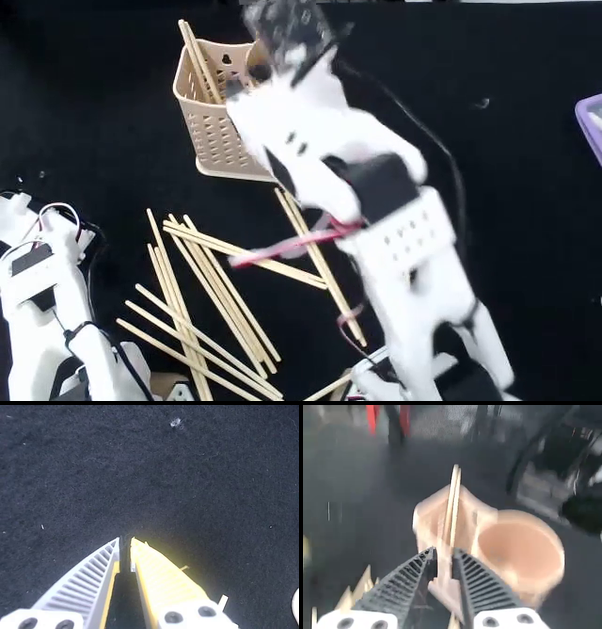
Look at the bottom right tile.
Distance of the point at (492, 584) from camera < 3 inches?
No.

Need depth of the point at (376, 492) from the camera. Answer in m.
About 0.424 metres from the camera.

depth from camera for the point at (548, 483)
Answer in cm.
Looks like 146.8 centimetres.

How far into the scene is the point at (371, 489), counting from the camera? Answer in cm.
42.7 centimetres or so.

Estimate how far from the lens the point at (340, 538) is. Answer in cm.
The camera is 36.4 centimetres from the point at (340, 538).

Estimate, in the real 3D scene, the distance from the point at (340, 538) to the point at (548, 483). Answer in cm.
It's about 143.0 centimetres.

